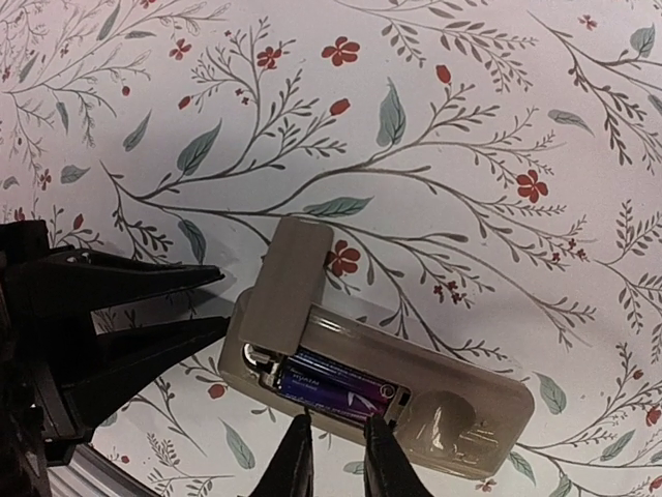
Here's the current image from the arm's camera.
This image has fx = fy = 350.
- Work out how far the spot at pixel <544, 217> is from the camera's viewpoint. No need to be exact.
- Approximately 13 centimeters.
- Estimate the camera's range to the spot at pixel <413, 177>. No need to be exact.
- Approximately 14 centimeters.
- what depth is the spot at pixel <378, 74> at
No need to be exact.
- Approximately 14 centimeters.
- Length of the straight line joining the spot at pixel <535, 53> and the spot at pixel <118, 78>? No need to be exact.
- Approximately 23 centimeters.
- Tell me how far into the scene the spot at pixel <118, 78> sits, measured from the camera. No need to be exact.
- Approximately 17 centimeters.
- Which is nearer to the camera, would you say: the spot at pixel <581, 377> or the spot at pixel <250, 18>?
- The spot at pixel <581, 377>.
